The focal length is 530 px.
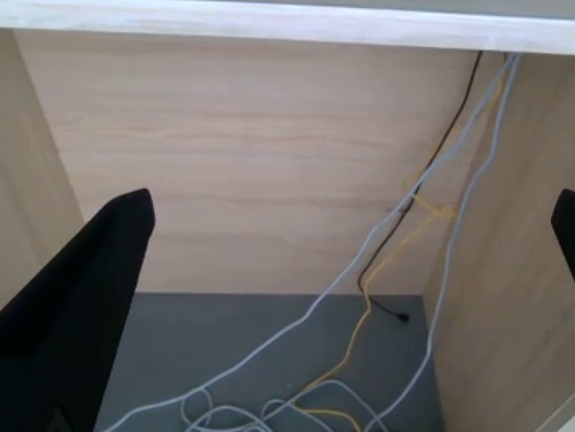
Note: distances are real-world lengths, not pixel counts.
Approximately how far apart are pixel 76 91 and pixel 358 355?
0.77 metres

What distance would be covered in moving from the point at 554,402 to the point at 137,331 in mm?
879

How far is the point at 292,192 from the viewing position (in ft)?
3.42

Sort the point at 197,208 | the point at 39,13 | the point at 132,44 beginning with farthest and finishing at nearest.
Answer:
the point at 197,208, the point at 132,44, the point at 39,13

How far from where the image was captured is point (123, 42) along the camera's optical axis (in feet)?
2.73

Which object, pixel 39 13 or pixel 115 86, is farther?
pixel 115 86

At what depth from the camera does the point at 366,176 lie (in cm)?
101.1

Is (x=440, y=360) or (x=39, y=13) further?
(x=440, y=360)

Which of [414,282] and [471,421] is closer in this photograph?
[471,421]

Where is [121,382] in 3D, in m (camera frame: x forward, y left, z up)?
(1.153, 0.348, -0.354)

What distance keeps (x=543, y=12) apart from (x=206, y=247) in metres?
0.97

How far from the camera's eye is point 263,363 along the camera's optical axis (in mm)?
1169

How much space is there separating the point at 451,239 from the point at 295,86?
1.488 feet

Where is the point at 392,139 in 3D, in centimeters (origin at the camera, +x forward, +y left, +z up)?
(94.5, -18.7, 13.3)

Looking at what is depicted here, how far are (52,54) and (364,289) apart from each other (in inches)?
31.43

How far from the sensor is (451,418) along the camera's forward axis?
1.05 meters

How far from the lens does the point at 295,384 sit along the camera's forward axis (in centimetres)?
113.8

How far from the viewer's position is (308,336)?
3.956 ft

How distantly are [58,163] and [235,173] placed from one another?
0.31 meters

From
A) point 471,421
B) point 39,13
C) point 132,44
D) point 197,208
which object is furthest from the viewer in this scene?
point 197,208

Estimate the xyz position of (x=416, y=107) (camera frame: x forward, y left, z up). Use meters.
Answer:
(0.895, -0.218, 0.180)

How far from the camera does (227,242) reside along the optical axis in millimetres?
1150

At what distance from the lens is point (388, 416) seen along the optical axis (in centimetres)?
109.4
